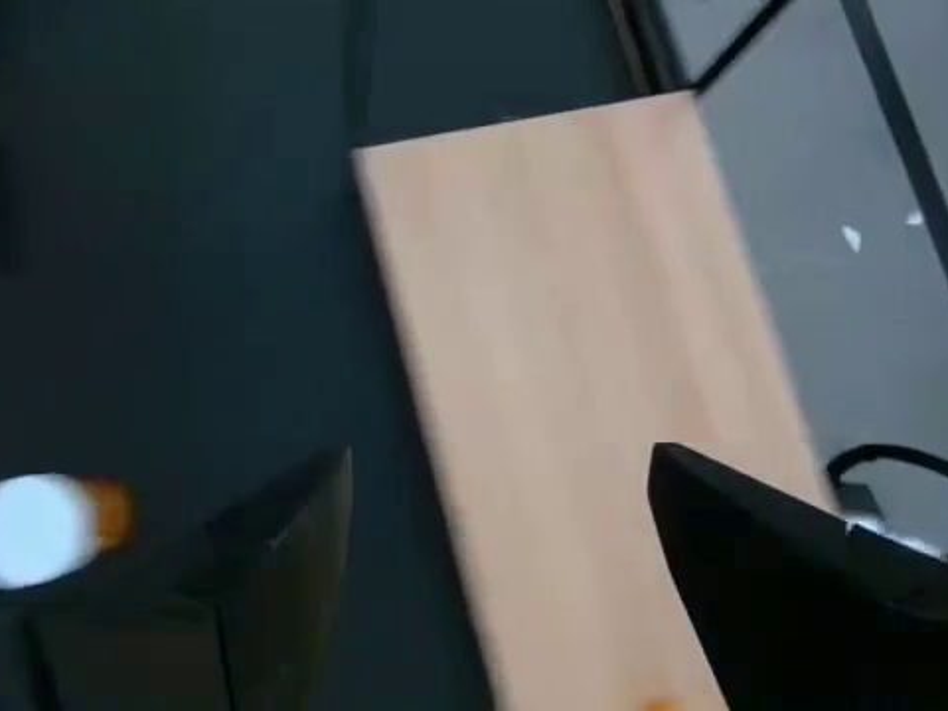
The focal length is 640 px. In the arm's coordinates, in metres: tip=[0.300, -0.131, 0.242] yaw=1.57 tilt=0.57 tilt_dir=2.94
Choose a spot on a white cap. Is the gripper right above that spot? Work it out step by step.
White cap: pixel (24, 542)
Spot straight below the gripper: (401, 481)
Gap right in the picture ~ -0.161 m
Gap up in the picture ~ -0.026 m
Picture right, in the arm's axes = (cos(yaw), sin(yaw)) = (cos(1.57), sin(1.57)) = (0.001, 1.000)
Picture up, in the arm's axes = (-sin(yaw), cos(yaw)) = (-1.000, 0.001)
Move = gap right * picture right + gap up * picture up = -0.161 * (0.001, 1.000) + (-0.026) * (-1.000, 0.001) = (0.026, -0.161) m
Goal = tip + move = (0.300, -0.131) + (0.026, -0.161) = (0.326, -0.292) m
Length of the move = sqrt(0.026**2 + (-0.161)**2) = 0.163 m
Lined up (within 0.02 m)? 0.163 >= 0.02, so no
